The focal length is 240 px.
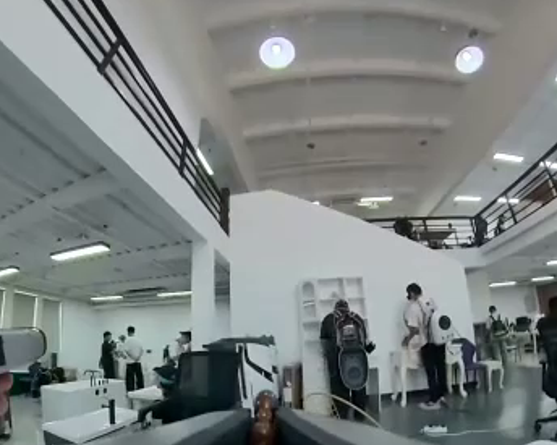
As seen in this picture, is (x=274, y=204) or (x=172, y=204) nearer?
(x=172, y=204)

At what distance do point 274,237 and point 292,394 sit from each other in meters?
2.677

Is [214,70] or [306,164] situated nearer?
[214,70]

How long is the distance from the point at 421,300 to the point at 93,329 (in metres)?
7.972

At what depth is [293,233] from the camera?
4.457 meters

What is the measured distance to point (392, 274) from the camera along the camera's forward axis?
3991mm

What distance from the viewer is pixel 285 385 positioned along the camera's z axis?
2831 millimetres

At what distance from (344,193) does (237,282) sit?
722.8 centimetres

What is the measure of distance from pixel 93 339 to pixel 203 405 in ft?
20.248

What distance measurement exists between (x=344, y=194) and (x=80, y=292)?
981.6 cm

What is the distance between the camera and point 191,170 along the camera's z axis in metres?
3.688

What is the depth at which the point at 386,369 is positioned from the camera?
3.236m

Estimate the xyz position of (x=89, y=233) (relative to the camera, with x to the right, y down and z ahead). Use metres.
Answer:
(-2.905, 0.032, 3.228)

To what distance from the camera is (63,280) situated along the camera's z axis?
16.129ft

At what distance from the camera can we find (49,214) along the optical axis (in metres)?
2.316

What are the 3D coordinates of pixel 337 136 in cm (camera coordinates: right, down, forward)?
(178.6, -265.0, 754.7)

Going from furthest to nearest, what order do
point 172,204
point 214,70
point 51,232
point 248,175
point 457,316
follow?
1. point 248,175
2. point 214,70
3. point 457,316
4. point 51,232
5. point 172,204

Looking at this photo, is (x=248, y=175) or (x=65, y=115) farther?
(x=248, y=175)

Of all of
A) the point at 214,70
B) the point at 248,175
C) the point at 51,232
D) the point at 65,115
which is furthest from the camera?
the point at 248,175

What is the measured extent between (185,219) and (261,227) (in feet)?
6.350

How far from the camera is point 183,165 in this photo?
3358 millimetres

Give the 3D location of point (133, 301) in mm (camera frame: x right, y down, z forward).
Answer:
(-3834, 1935, 5549)

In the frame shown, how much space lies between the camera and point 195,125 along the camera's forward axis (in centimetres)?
447.1
